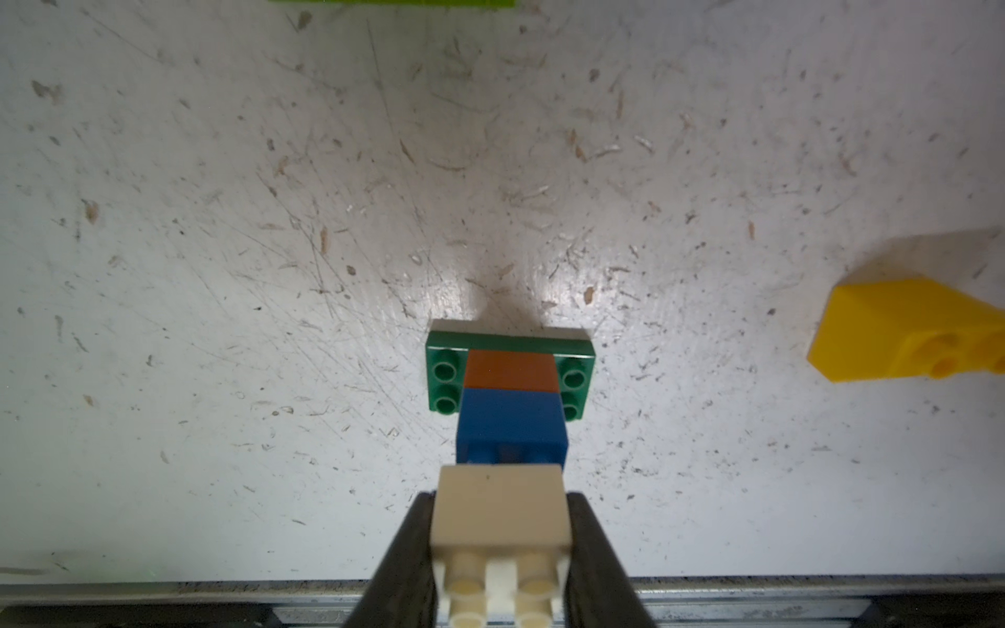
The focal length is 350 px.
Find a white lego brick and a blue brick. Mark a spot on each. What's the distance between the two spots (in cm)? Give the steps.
White lego brick: at (500, 535), depth: about 7.3 cm
Blue brick: at (511, 424), depth: about 10.0 cm
Difference in the image plane: about 1.4 cm
Depth difference = 10.0 - 7.3 = 2.7 cm
Straight-line distance = sqrt(difference in the image plane^2 + depth difference^2) = sqrt(1.4^2 + 2.7^2) = 3.0 cm
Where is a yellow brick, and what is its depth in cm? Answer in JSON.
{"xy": [908, 328], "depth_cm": 10.1}
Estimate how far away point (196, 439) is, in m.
0.168
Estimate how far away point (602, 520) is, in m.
0.194
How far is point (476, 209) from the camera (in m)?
0.112
